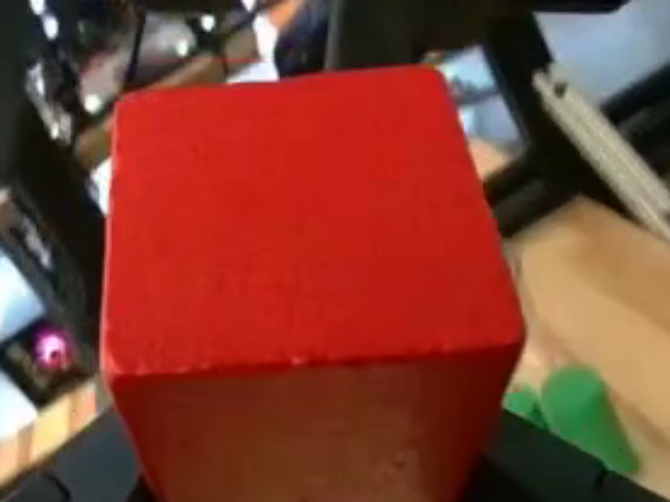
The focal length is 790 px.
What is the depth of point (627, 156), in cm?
53.3
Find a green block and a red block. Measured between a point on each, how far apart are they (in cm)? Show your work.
Green block: at (576, 398), depth ≈ 37.6 cm
Red block: at (316, 326), depth ≈ 5.8 cm
Offset in the image plane ≈ 17.4 cm
Depth offset = 37.6 - 5.8 = 31.8 cm
Total distance = √(offset in the image plane² + depth offset²) = √(17.4² + 31.8²) = 36.2 cm
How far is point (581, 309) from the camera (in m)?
0.512
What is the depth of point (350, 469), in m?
0.071
